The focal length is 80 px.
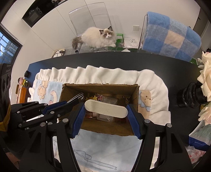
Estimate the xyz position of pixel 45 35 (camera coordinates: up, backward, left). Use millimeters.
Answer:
(974, -1091, 1229)

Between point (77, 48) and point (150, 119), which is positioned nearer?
point (150, 119)

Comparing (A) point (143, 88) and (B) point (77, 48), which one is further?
(B) point (77, 48)

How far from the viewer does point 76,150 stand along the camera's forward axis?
0.258m

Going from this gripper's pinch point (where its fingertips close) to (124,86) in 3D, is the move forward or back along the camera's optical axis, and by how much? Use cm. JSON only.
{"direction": "forward", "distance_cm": 3.8}

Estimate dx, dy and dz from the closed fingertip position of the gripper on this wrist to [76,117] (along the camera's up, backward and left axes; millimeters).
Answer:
(-1, 49, 34)

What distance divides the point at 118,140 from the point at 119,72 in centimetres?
26.2

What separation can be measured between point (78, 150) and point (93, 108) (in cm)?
31.5

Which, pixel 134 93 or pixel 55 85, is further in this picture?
pixel 55 85

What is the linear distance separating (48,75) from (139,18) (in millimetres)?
1113

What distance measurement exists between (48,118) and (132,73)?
0.284 metres

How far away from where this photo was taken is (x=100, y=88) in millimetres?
206

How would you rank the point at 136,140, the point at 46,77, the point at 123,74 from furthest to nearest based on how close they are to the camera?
1. the point at 46,77
2. the point at 123,74
3. the point at 136,140

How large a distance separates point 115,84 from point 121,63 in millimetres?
196

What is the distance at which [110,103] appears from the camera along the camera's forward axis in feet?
0.921

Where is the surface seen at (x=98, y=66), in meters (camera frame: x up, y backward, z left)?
(0.076, -0.361, 0.036)

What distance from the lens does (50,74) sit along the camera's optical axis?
423mm

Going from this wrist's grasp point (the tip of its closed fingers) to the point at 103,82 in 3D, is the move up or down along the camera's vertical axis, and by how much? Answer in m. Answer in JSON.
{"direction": "up", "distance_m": 0.041}

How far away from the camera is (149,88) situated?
10.67 inches

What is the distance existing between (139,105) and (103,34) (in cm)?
66.4

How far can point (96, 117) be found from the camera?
0.278 metres

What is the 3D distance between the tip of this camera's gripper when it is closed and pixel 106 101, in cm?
15.9

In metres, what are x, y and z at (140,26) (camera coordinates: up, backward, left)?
(0.765, -0.812, -0.464)

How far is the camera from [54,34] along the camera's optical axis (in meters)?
1.093

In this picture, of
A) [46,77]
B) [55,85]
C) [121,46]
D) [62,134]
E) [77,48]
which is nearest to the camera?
[62,134]

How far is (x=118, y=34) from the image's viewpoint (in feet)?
3.383

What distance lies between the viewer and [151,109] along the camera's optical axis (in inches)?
9.63
